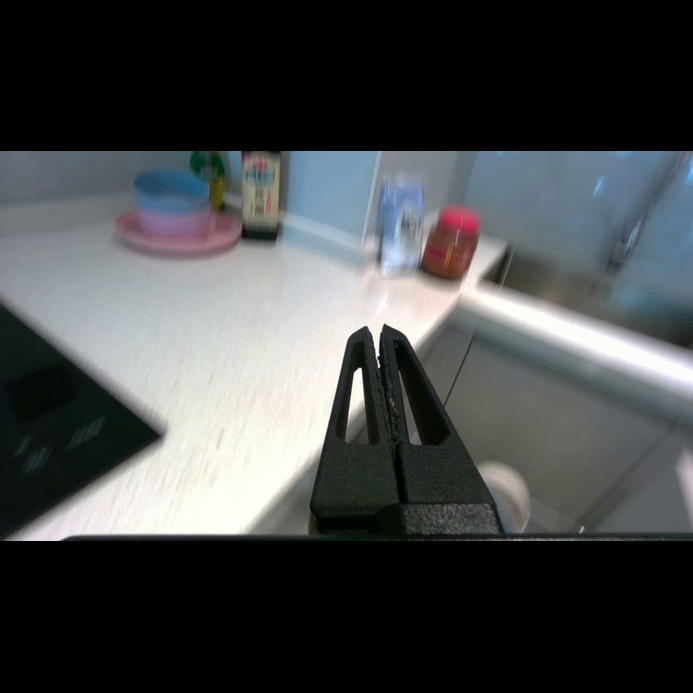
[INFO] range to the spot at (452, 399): 65.7 cm
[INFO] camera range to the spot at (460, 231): 54.7 cm
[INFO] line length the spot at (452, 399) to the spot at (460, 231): 30.0 cm
